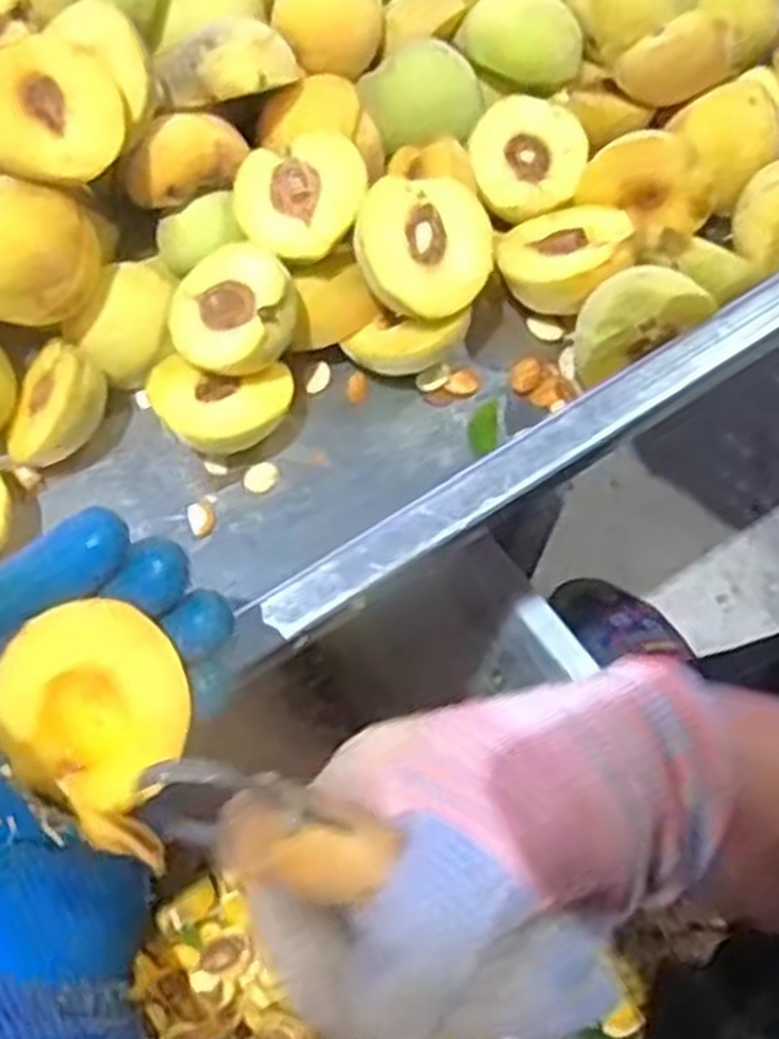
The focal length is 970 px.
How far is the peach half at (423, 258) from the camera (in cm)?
41.5
